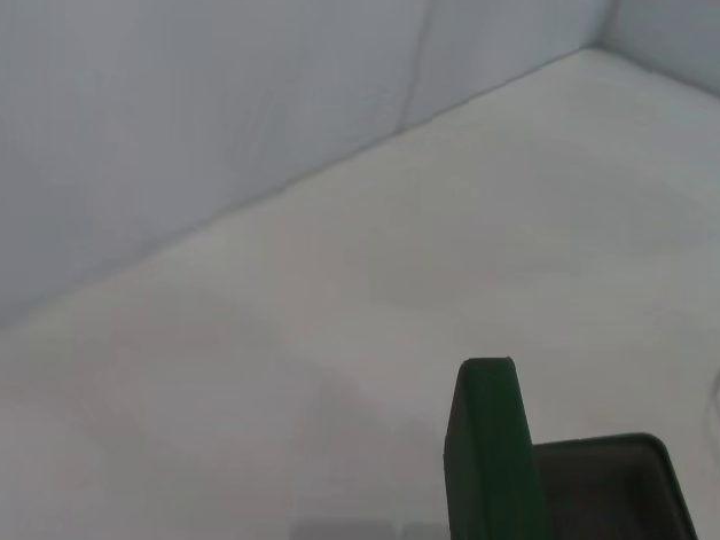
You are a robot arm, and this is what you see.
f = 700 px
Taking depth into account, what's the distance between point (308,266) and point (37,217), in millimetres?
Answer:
My estimate is 155 mm.
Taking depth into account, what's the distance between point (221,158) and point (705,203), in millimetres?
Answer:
My estimate is 392 mm.
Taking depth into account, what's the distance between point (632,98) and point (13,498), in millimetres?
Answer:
My estimate is 659 mm.
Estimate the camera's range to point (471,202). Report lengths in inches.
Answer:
Maybe 20.3 in.
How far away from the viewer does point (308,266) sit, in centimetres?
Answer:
Estimated at 42.7 cm.
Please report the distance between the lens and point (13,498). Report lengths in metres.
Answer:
Roughly 0.286 m.
